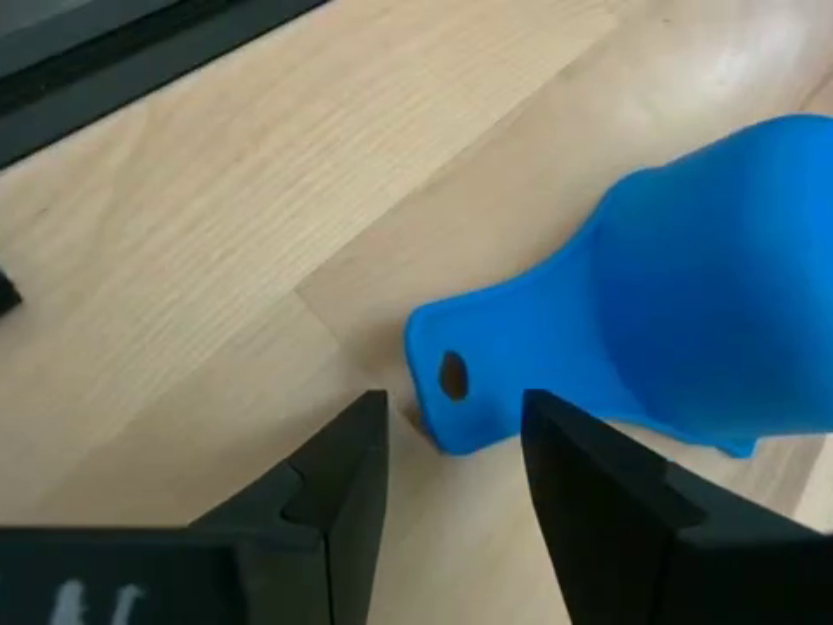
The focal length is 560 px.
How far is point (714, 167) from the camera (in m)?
0.113
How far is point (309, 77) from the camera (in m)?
0.119
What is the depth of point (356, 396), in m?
0.108
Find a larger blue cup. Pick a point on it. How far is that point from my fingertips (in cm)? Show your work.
Where the fingertips would meet: at (452, 411), depth ≈ 10.9 cm
Larger blue cup: at (759, 297), depth ≈ 10.1 cm
Ahead = object depth − fingertip depth = 10.1 − 10.9 = -0.8 cm
Right of the fingertips ≈ 5.5 cm
Down from the fingertips ≈ -2.2 cm
Total distance = √(ahead² + right² + down²) = √((-0.8)² + 5.5² + (-2.2)²) = 6.0 cm
